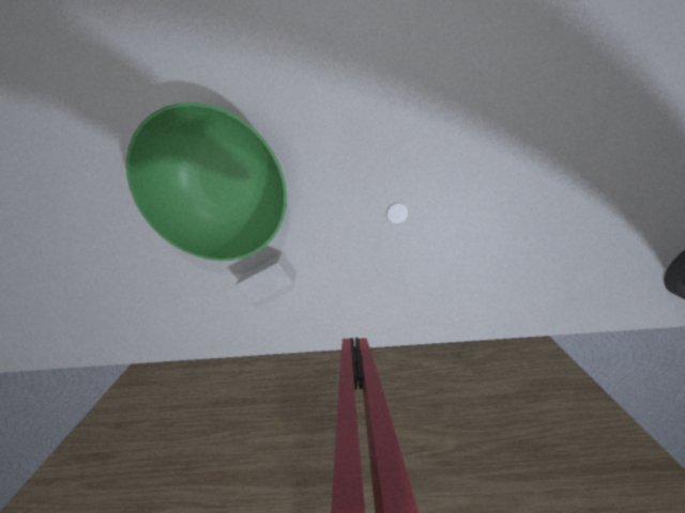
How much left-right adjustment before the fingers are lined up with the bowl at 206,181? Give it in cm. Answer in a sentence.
The lateral shift required before the jaws line up with the bowl at 206,181 is 15.5 cm left.
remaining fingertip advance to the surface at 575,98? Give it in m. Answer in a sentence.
Moving straight along its axis, the tool tip reaches the level of the surface at 575,98 after 0.186 m.
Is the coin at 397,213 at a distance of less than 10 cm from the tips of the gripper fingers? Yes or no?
no
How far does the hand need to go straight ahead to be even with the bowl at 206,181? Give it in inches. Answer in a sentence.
The along-axis distance from the fingertips to the bowl at 206,181 works out to 7.5 in.
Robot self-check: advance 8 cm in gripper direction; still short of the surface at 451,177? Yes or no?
yes
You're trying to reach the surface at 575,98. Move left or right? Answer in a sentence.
Compared with the jaws, the surface at 575,98 is off to the right.
